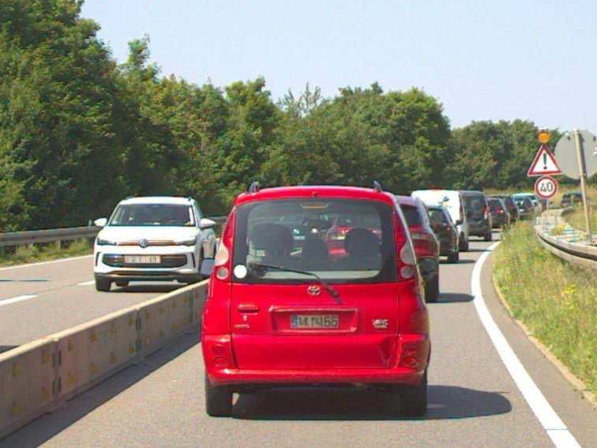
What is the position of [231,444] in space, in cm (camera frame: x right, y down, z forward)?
(-43, 139, 1716)

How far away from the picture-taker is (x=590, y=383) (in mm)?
22651

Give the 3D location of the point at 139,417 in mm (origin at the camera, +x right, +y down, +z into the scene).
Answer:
(-1128, 1367, 19182)

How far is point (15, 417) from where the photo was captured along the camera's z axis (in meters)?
16.9

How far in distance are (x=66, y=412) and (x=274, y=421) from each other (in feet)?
5.13

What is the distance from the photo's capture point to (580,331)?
2731 centimetres

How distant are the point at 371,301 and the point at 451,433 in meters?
1.10

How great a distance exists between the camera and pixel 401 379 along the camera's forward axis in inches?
734

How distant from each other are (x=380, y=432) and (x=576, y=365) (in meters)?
7.04

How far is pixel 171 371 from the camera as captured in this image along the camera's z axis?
963 inches

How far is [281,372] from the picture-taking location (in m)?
18.7

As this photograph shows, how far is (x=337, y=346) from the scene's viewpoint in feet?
61.2

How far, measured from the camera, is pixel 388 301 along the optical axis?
736 inches

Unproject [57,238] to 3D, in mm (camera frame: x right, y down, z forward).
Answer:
(-6370, 397, 71299)

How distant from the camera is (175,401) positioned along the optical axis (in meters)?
20.7
